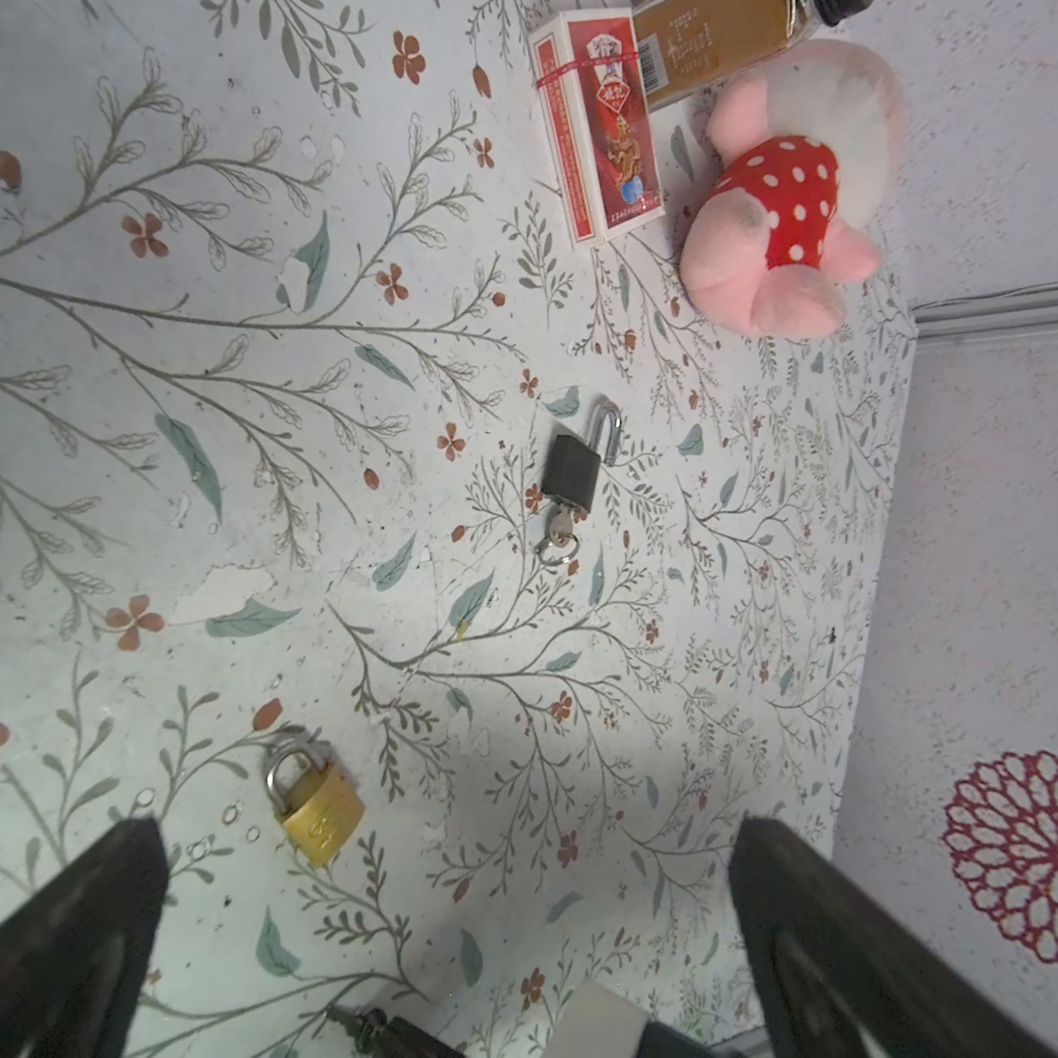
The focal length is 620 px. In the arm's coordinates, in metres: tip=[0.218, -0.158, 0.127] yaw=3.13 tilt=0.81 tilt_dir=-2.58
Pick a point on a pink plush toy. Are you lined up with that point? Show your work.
Pink plush toy: at (811, 117)
Where the gripper would land, going straight down: (169, 660)
Gap right in the image ≈ 0.334 m
Gap up in the image ≈ 0.237 m
Image right, in the arm's axes = (cos(yaw), sin(yaw)) = (cos(3.13), sin(3.13)) = (-1.000, 0.012)
Image up, in the arm's axes = (-sin(yaw), cos(yaw)) = (-0.012, -1.000)
Move = gap right × image right + gap up × image up = 0.334 × (-1.000, 0.012) + 0.237 × (-0.012, -1.000) = (-0.337, -0.233) m
New position = tip + move = (0.218, -0.158) + (-0.337, -0.233) = (-0.119, -0.391) m
Length of the move = √((-0.337)² + (-0.233)²) = 0.410 m
Lined up (within 0.02 m)? 0.410 ≥ 0.02, so no
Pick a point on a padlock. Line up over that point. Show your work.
Padlock: at (319, 810)
Where the gripper would land, going straight down: (169, 660)
Gap right in the image ≈ 0.044 m
Gap up in the image ≈ -0.054 m
Image right, in the arm's axes = (cos(yaw), sin(yaw)) = (cos(3.13), sin(3.13)) = (-1.000, 0.012)
Image up, in the arm's axes = (-sin(yaw), cos(yaw)) = (-0.012, -1.000)
Move = gap right × image right + gap up × image up = 0.044 × (-1.000, 0.012) + (-0.054) × (-0.012, -1.000) = (-0.043, 0.055) m
New position = tip + move = (0.218, -0.158) + (-0.043, 0.055) = (0.175, -0.103) m
Length of the move = √((-0.043)² + 0.055²) = 0.070 m
Lined up before the move (within 0.02 m)? 0.070 ≥ 0.02, so no
